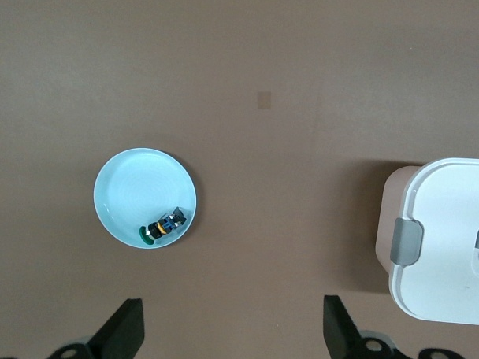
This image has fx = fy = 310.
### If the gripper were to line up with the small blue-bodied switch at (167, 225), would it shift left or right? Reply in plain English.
To bring the tool in line with the small blue-bodied switch at (167, 225), nudge it left.

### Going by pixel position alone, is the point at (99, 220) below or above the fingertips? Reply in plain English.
In the photo, the point at (99, 220) is above the fingertips.

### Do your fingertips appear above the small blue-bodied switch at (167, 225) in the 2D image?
No.

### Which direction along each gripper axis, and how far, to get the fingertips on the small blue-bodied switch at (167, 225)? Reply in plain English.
In the end effector's own frame, reaching the small blue-bodied switch at (167, 225) takes a move of 14.2 cm left, 3.6 cm down and 36.5 cm forward.

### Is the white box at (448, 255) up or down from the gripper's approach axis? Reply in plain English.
In the gripper frame, the vertical direction toward the white box at (448, 255) is down.

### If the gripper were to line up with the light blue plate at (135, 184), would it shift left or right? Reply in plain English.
To bring the tool in line with the light blue plate at (135, 184), nudge it left.

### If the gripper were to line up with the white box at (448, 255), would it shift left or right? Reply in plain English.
To bring the tool in line with the white box at (448, 255), nudge it right.

